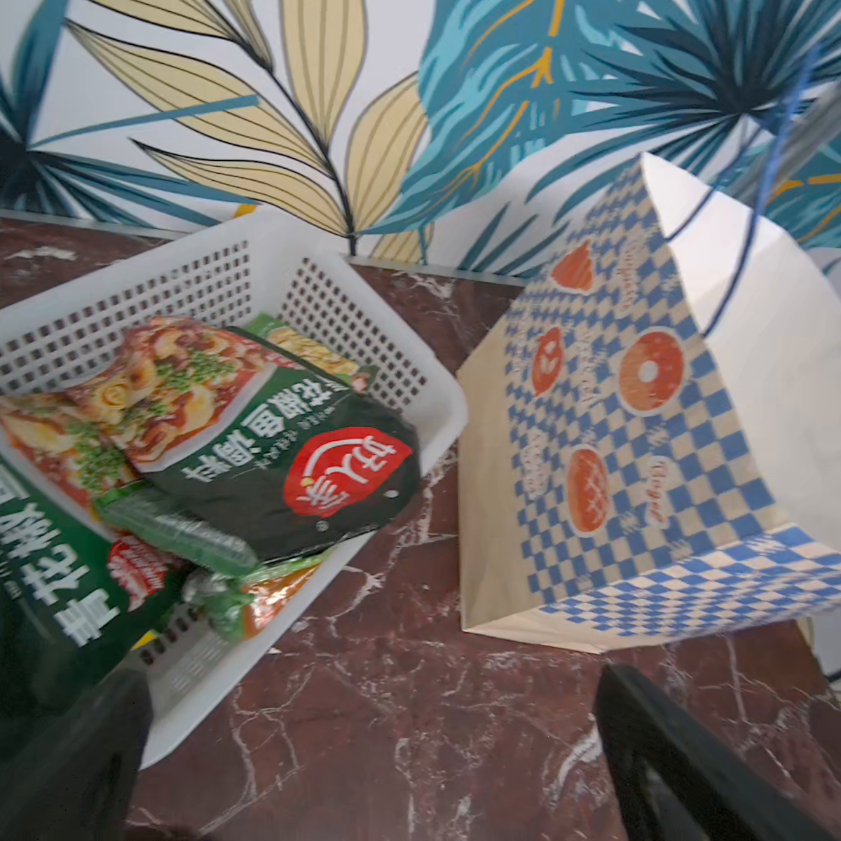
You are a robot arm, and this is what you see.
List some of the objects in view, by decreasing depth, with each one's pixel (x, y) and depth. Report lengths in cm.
- green seasoning packet: [269, 328]; 47.5 cm
- green seasoning packet: [249, 454]; 32.6 cm

